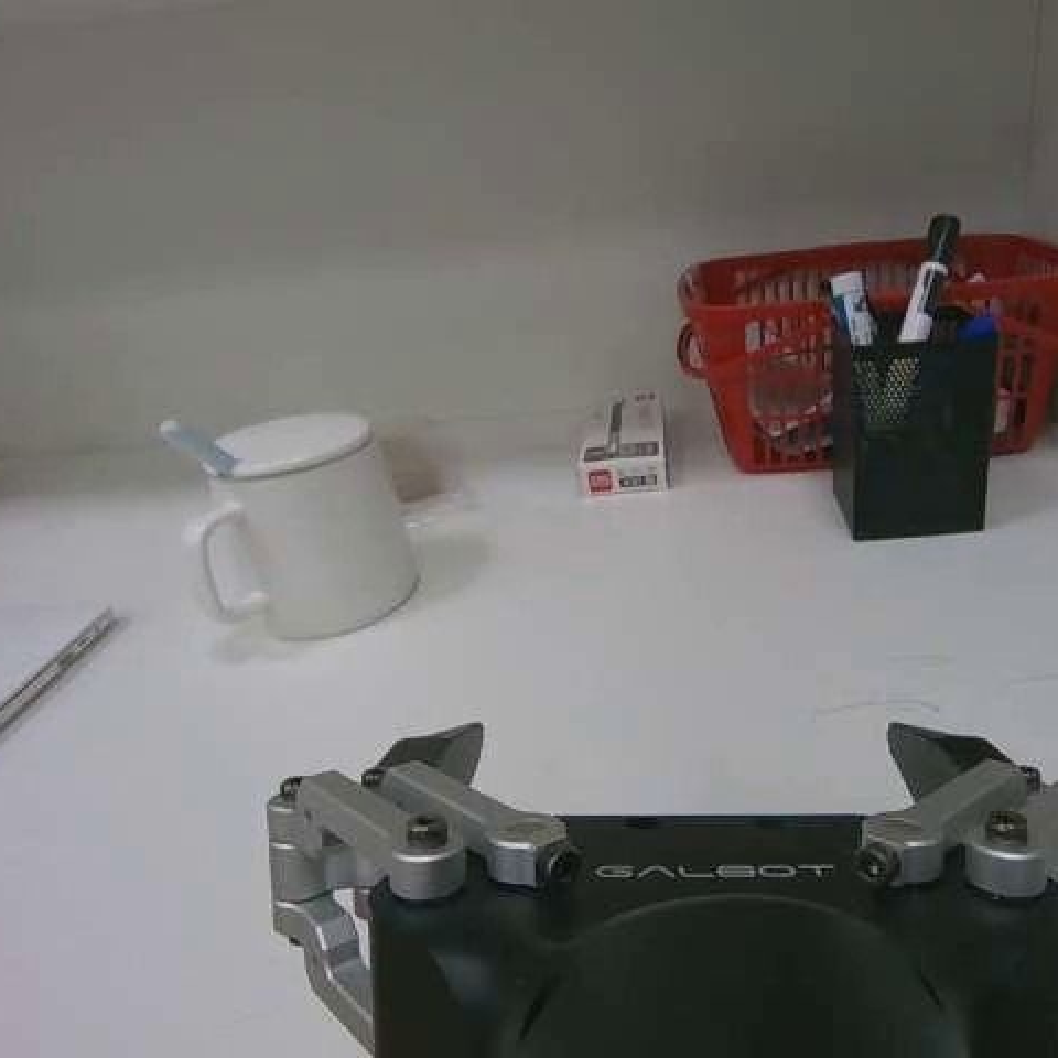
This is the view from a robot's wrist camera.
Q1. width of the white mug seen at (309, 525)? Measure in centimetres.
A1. 10 centimetres

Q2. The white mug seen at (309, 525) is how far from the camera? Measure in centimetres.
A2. 43 centimetres

